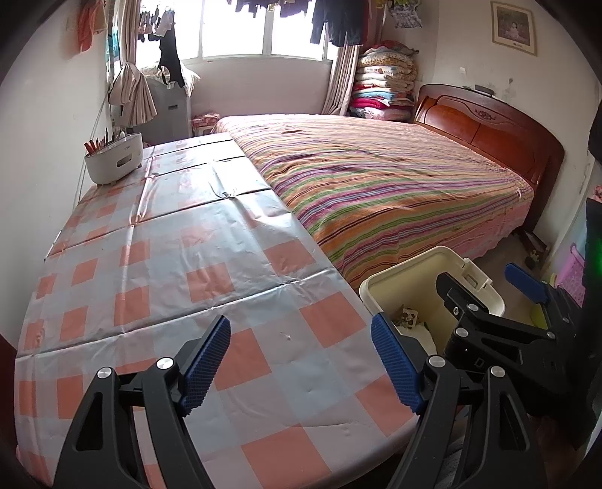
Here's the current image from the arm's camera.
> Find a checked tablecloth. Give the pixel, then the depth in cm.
[158, 271], 28.3 cm
